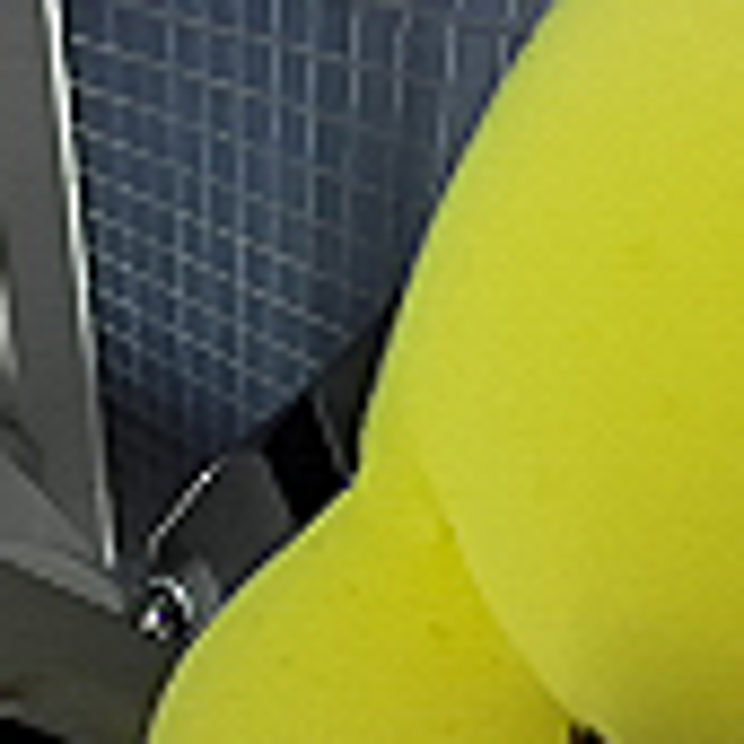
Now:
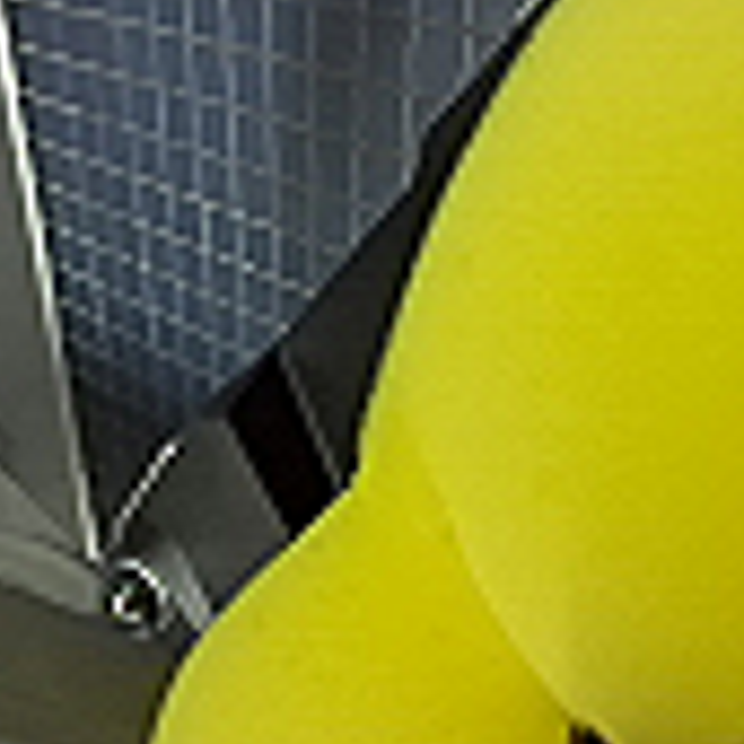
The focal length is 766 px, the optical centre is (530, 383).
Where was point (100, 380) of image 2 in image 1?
[126, 398]
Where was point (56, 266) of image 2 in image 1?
[97, 291]
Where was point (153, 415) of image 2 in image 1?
[176, 434]
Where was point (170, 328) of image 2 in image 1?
[200, 354]
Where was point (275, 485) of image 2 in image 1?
[301, 516]
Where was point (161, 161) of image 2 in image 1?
[203, 199]
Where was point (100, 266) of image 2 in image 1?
[139, 294]
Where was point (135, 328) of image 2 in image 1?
[169, 354]
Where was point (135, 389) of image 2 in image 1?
[161, 409]
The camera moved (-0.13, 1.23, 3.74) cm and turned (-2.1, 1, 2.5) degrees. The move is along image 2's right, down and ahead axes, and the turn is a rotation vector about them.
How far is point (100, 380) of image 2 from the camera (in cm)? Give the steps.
In image 1: (126, 398)
Lens distortion: small
With the camera's turn undone = (126, 398) rotated by (2.1, -1, -2.5) degrees = (109, 388)
Disparity in x = 109 - 100 = 9 px, too small to triangulate
Depth by eye ≈ 104.7 cm
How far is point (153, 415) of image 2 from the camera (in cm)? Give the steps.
In image 1: (176, 434)
Lens distortion: small
With the camera's turn undone = (176, 434) rotated by (2.1, -1, -2.5) degrees = (162, 422)
Disparity in x = 162 - 153 = 9 px, too small to triangulate
Depth by eye ≈ 99.8 cm
